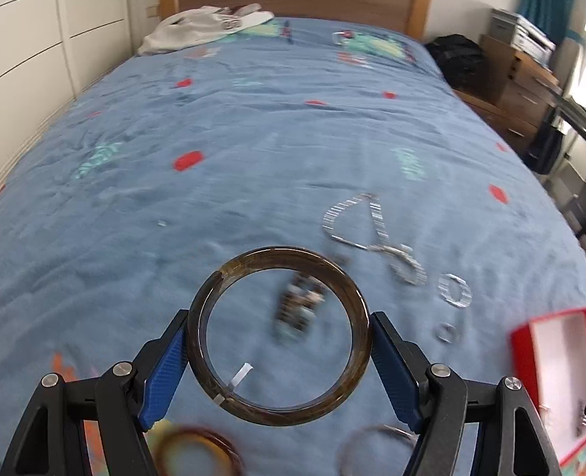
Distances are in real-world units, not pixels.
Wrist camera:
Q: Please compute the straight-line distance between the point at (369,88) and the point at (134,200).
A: about 63.6cm
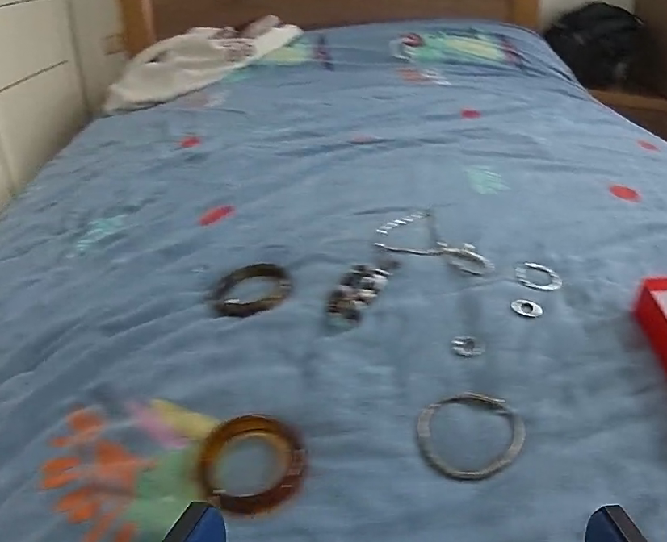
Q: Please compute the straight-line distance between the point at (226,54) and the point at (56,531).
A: about 138.0cm
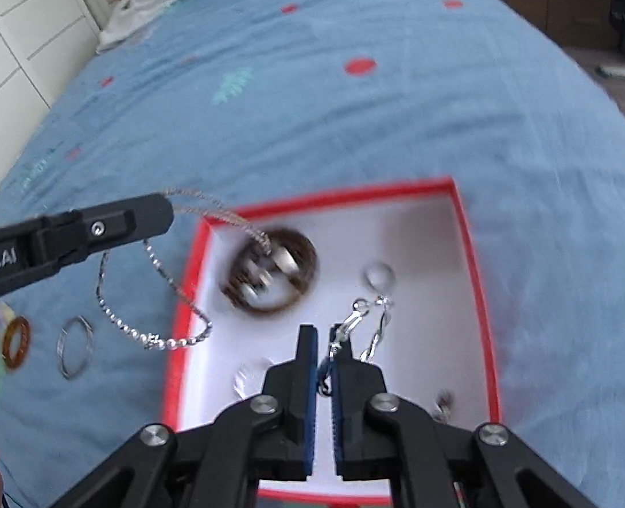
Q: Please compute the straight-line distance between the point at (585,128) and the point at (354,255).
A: about 28.1cm
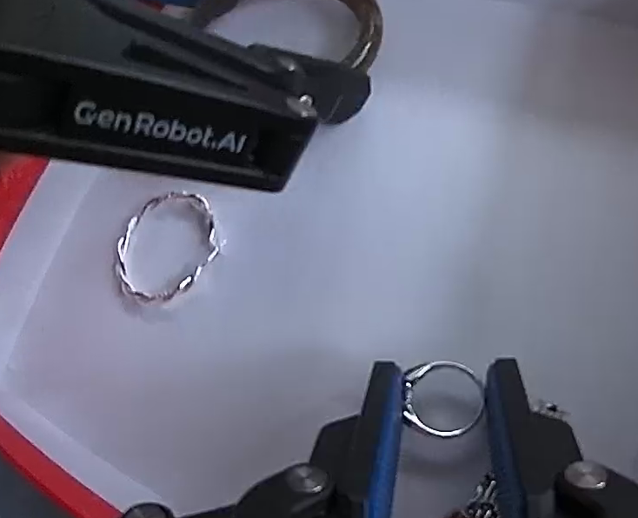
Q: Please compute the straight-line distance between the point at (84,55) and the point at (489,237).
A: about 10.7cm
